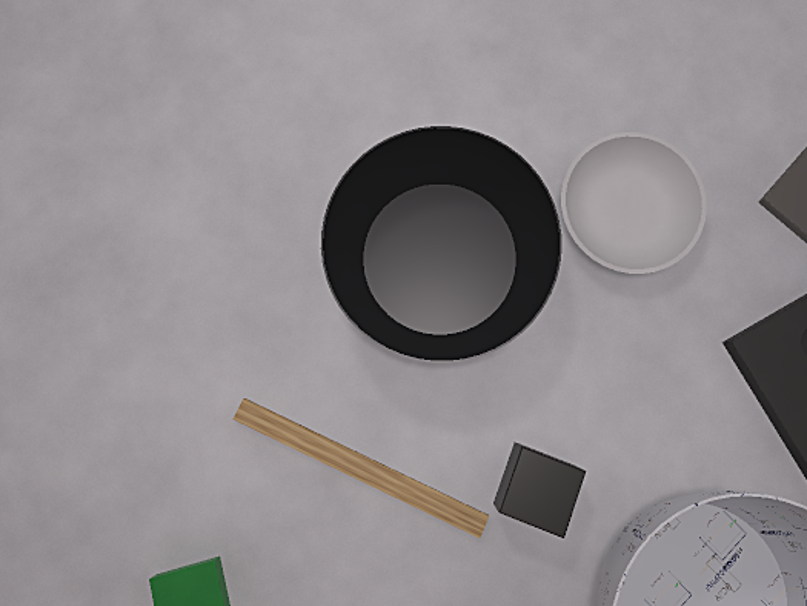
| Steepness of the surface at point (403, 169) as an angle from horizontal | 69 deg |
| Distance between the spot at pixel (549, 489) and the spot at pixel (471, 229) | 17cm |
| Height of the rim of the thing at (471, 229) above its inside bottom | 6cm |
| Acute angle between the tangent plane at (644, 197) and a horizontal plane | 0 deg |
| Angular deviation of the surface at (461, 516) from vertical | 89 deg |
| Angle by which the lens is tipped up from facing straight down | 6 deg |
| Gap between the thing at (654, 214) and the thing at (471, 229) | 2cm |
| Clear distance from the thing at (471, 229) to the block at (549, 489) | 6cm |
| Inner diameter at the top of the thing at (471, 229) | 14cm |
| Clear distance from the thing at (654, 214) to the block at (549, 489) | 12cm |
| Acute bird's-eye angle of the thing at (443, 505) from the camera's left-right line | 25 deg |
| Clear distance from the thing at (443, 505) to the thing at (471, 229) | 8cm |
